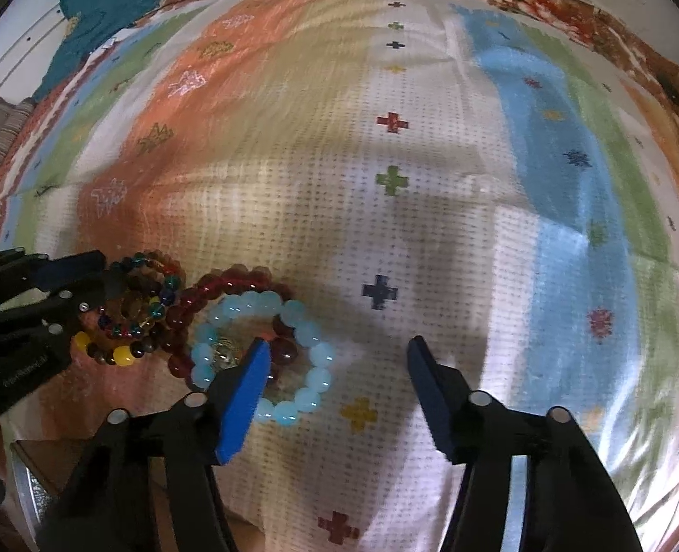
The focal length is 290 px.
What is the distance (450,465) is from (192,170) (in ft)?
0.708

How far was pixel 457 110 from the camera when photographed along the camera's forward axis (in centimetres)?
16.2

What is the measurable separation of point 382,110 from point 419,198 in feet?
0.247

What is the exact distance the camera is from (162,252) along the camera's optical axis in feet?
0.485

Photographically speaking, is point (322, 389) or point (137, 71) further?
point (137, 71)

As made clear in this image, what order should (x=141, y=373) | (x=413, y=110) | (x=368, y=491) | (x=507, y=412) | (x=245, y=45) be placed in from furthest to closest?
1. (x=245, y=45)
2. (x=413, y=110)
3. (x=141, y=373)
4. (x=368, y=491)
5. (x=507, y=412)

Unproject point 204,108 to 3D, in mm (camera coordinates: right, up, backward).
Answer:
(-107, 132, -180)

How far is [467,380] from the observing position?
0.377ft

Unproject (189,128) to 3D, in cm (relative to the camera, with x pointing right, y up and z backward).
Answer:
(-11.3, 11.1, -17.4)

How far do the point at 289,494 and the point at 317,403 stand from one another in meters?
0.051

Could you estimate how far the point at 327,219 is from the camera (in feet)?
0.465

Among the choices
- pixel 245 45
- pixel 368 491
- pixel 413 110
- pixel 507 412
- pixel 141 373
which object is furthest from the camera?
pixel 245 45

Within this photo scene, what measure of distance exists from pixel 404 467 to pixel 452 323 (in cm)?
7.0

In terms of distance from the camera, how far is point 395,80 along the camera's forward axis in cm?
17.4

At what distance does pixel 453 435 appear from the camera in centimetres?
6.5

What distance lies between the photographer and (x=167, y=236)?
0.486 feet

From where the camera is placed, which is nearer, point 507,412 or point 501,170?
point 507,412

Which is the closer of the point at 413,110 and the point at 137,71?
the point at 413,110

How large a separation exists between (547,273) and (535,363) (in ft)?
0.159

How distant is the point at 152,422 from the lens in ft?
0.216

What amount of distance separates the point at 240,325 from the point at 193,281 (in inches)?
1.55

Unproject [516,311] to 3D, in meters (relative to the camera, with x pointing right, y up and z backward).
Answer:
(0.087, -0.018, -0.121)

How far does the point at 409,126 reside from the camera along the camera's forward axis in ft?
0.519
